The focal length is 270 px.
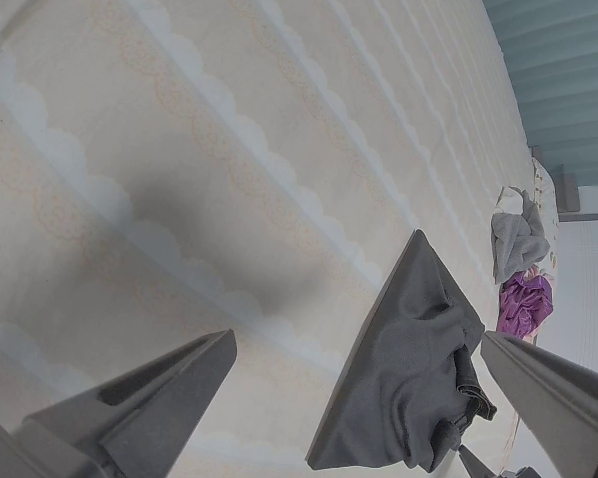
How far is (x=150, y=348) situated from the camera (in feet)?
0.392

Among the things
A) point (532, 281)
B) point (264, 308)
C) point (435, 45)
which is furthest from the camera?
point (532, 281)

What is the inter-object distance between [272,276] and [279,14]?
0.177 metres

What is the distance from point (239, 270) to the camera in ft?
0.489

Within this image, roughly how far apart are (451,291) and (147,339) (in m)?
0.313

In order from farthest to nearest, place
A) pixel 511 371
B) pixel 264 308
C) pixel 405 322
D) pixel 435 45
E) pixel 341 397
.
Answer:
pixel 435 45 > pixel 405 322 > pixel 341 397 > pixel 264 308 > pixel 511 371

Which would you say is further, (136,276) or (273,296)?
(273,296)

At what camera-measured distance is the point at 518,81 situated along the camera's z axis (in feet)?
3.247

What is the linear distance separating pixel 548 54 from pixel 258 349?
66.76 inches

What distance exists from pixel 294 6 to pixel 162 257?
0.625 feet

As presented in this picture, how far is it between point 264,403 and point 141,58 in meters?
0.200

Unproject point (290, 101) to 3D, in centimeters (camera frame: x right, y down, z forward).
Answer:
(-0.8, -8.9, 16.5)

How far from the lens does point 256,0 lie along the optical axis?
14.1cm

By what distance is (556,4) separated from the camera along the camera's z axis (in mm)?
564

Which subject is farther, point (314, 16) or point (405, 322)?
point (405, 322)

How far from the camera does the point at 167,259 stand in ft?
0.413

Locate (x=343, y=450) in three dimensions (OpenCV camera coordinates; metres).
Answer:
(0.028, 0.172, 0.186)

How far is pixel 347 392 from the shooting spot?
0.187 meters

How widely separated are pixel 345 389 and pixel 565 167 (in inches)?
79.12

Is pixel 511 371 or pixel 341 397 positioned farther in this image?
pixel 341 397

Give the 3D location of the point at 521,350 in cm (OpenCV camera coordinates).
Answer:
(6.7, 3.7, 6.3)

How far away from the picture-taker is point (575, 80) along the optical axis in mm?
760

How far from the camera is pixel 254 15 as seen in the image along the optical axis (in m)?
0.142
